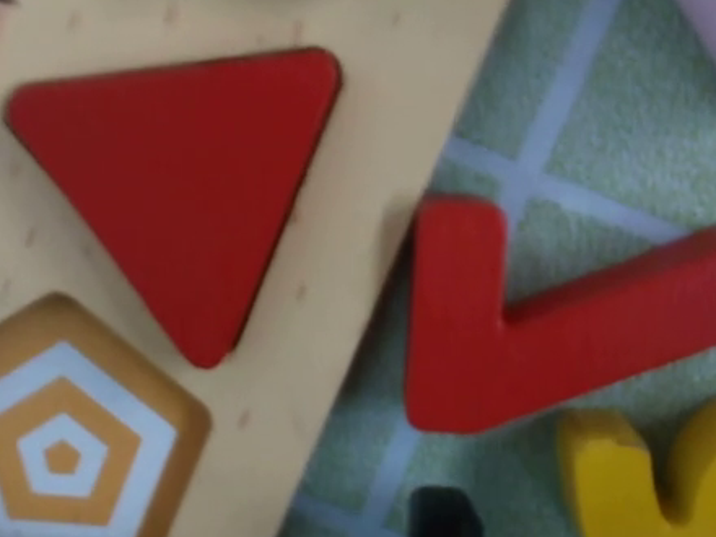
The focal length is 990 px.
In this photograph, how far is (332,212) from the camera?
0.359 ft

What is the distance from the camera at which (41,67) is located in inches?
4.27

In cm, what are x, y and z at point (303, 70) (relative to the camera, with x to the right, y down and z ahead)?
(-0.6, -2.0, 10.3)

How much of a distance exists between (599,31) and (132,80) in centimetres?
5.2

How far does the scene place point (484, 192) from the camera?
4.57 inches

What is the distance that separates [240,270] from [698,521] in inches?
2.25

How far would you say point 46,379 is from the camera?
11.6 centimetres

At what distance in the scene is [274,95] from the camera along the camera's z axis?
0.340 ft

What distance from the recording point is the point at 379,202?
10.9cm

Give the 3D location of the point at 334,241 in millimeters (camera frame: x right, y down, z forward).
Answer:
(-3, -3, 110)

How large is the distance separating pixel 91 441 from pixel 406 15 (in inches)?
2.40

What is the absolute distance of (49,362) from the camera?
0.379 feet

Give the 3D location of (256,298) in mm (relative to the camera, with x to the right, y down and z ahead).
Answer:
(-11, 3, 111)

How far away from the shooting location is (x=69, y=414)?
11.7 cm

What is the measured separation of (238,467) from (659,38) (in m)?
0.068

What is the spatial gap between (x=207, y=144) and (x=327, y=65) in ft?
0.049

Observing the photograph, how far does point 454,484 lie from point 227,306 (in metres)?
0.037

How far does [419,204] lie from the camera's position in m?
0.109
